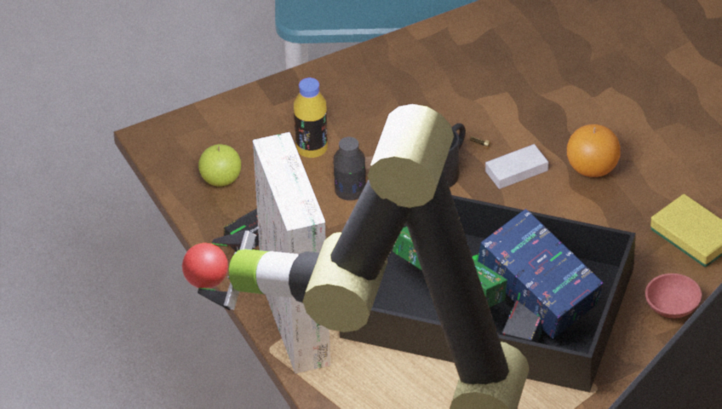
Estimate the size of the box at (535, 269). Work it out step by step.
Real span ~ 17.5 cm
Endpoints: (496, 231), (582, 315)
Span in pixels = sqrt((582 - 496)**2 + (315 - 231)**2) = 120 px
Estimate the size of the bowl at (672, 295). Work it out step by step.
Real span ~ 8.2 cm
Endpoints: (645, 295), (701, 295)
Span in pixels = 701 - 645 = 56 px
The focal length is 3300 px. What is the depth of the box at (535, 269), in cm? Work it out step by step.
Depth = focal length * real span / span in pixels = 3300 * 17.5 / 120 = 481.2 cm
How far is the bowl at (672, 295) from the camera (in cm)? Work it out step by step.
Depth = focal length * real span / span in pixels = 3300 * 8.2 / 56 = 483.2 cm
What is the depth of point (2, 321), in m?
5.755
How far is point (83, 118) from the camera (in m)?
6.113
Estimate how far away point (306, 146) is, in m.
5.109
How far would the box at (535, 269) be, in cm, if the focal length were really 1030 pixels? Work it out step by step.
Depth = focal length * real span / span in pixels = 1030 * 17.5 / 120 = 150.2 cm
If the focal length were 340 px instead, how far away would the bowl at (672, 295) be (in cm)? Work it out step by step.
Depth = focal length * real span / span in pixels = 340 * 8.2 / 56 = 49.8 cm
